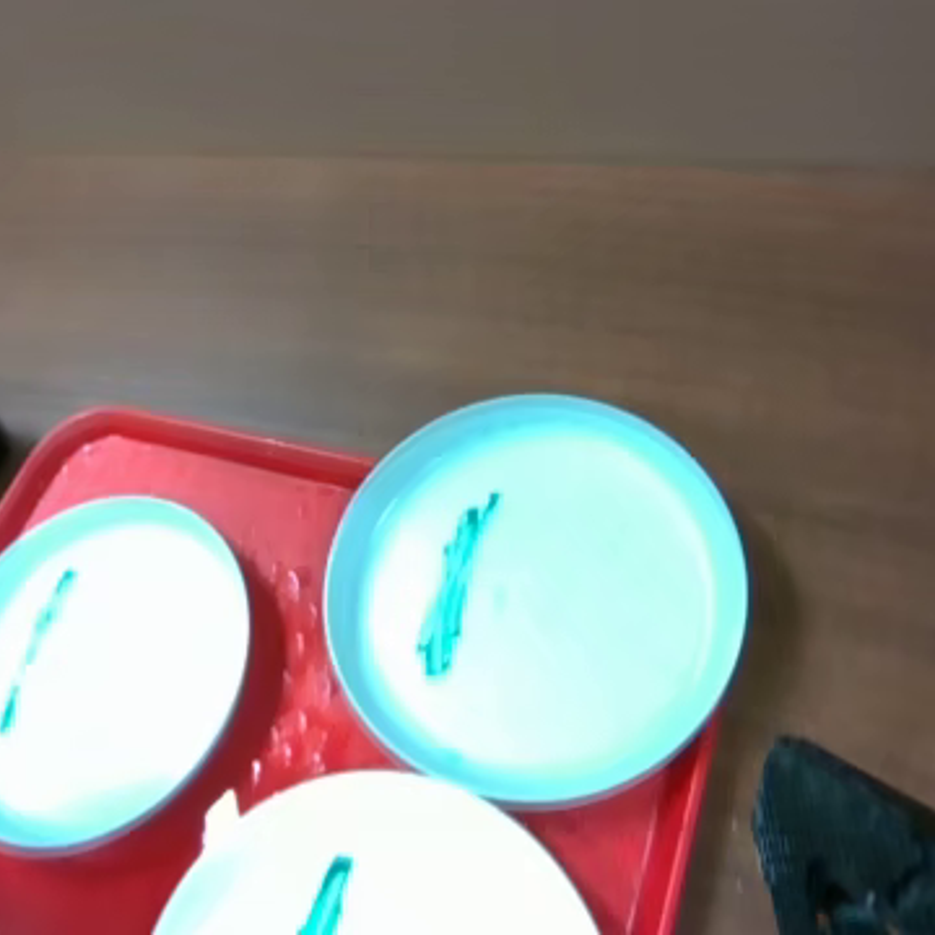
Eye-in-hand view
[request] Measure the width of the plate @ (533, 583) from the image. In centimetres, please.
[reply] Around 18.3 centimetres.
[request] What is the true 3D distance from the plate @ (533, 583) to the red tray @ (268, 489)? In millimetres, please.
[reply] Around 162 millimetres.
